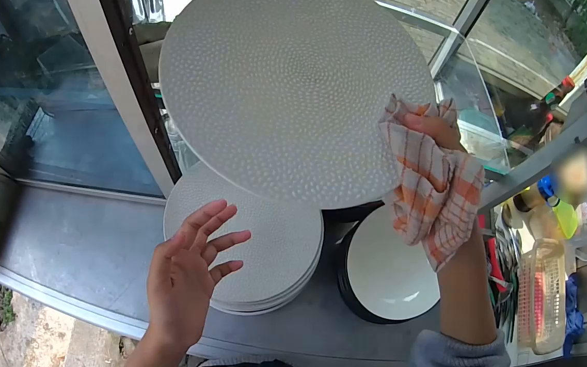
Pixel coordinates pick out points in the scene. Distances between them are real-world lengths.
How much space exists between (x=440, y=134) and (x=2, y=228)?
0.705 m

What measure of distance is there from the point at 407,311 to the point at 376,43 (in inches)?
13.67

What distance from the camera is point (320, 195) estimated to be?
0.189m

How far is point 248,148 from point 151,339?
0.188 meters

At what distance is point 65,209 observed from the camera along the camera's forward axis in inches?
18.66

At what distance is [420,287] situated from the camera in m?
0.411

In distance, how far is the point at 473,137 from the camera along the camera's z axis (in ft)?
2.348

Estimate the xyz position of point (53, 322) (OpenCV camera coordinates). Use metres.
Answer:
(-1.307, 0.786, 1.269)

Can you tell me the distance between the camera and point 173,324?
9.20 inches

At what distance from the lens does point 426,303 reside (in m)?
0.407

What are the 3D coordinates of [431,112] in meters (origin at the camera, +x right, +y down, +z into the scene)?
(0.103, -0.052, 0.215)

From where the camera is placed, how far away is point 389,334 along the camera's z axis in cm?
50.7

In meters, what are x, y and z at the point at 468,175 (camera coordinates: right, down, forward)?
(0.108, -0.006, 0.173)

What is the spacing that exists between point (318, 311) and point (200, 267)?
0.279 m

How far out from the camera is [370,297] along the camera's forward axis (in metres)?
0.413

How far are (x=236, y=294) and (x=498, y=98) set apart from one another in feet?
2.197

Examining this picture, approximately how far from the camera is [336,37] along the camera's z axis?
24.0 centimetres
